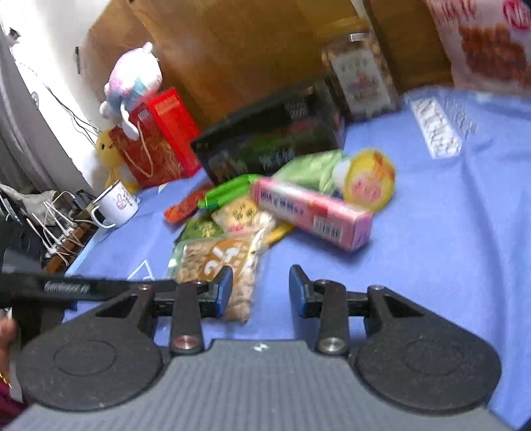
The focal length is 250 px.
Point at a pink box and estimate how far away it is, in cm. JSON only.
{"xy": [312, 212], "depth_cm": 16.8}
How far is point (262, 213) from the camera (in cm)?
21.6
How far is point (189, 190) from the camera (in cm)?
40.3
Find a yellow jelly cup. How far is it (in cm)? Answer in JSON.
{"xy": [368, 179], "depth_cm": 16.0}
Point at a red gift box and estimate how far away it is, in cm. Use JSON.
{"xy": [159, 132], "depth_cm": 45.2}
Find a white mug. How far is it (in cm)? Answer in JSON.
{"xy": [116, 206], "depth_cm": 47.2}
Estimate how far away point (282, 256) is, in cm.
18.2
